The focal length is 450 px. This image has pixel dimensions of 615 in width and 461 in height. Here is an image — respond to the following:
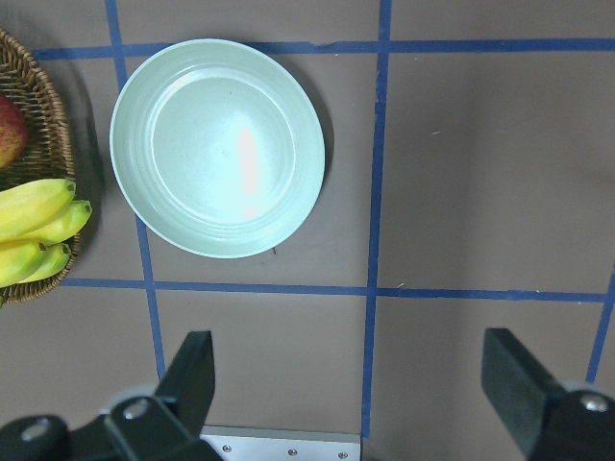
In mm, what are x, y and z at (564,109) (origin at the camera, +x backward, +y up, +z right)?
(-393, 104, 218)

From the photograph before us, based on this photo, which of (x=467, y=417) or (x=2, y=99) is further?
(x=467, y=417)

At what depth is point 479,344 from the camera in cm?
47.9

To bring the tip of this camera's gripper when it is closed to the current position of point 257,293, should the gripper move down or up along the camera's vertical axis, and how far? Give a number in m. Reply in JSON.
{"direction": "down", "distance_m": 0.030}

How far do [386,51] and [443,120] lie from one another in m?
0.079

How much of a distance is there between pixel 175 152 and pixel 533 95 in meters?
0.328

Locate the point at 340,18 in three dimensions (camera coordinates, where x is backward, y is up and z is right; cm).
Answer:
(-38.4, 18.0, 2.1)

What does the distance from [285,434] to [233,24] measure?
1.477 ft

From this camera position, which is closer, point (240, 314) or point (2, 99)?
point (2, 99)

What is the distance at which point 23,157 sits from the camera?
440mm

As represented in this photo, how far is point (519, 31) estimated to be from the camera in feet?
1.232

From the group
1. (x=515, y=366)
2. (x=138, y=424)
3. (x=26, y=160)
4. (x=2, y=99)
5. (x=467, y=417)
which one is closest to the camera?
(x=138, y=424)

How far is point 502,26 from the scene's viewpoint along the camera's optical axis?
1.231 ft

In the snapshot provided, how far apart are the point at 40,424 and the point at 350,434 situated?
0.496 m

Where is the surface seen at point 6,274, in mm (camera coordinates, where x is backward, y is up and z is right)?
(-378, -38, -262)

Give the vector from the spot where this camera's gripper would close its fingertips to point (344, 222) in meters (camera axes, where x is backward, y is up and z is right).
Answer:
(-0.286, 0.045, 0.017)

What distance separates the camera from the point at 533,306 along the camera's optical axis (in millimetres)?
459

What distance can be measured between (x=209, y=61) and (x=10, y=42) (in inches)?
6.75

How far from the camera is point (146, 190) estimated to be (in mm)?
433

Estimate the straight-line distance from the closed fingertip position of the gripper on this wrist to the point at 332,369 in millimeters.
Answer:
366

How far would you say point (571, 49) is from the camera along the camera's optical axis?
0.377m

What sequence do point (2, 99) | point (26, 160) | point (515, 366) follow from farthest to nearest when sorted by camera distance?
point (26, 160)
point (2, 99)
point (515, 366)

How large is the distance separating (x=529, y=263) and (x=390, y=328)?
0.508 ft

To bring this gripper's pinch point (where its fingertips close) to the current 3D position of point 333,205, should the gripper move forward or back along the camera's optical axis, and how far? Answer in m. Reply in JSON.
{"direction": "forward", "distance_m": 0.280}

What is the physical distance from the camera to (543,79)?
1.266 ft

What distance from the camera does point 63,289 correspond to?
1.634ft

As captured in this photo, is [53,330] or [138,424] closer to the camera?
[138,424]
